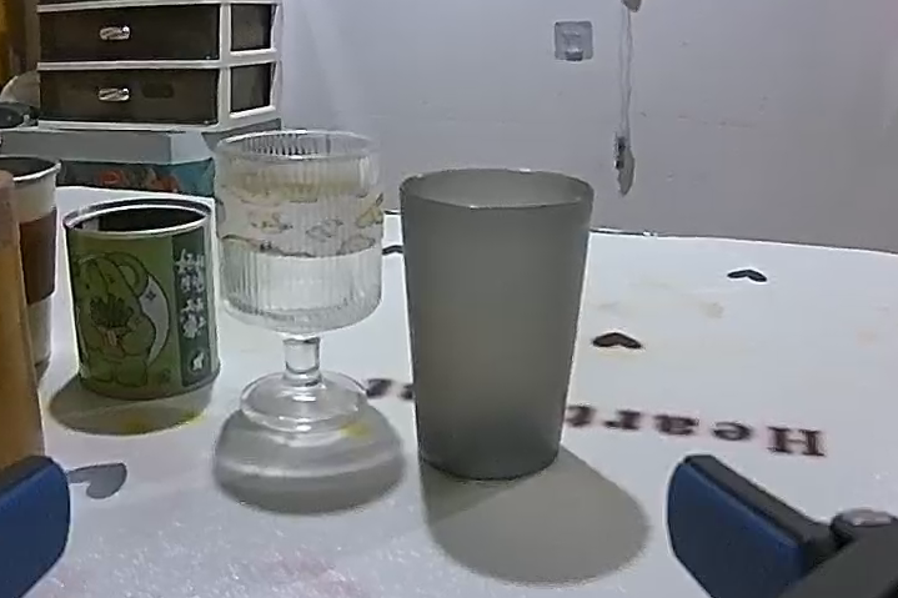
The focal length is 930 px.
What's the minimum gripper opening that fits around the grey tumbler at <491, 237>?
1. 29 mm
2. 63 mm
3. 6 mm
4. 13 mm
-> 2. 63 mm
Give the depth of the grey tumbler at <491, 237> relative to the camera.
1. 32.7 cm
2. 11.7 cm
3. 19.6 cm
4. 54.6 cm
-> 1. 32.7 cm
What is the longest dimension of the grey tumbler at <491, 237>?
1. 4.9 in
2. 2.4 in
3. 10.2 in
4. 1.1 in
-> 1. 4.9 in
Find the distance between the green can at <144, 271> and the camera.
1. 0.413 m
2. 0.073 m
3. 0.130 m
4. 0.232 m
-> 1. 0.413 m
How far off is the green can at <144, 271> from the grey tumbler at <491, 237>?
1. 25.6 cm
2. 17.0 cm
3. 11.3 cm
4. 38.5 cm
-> 2. 17.0 cm
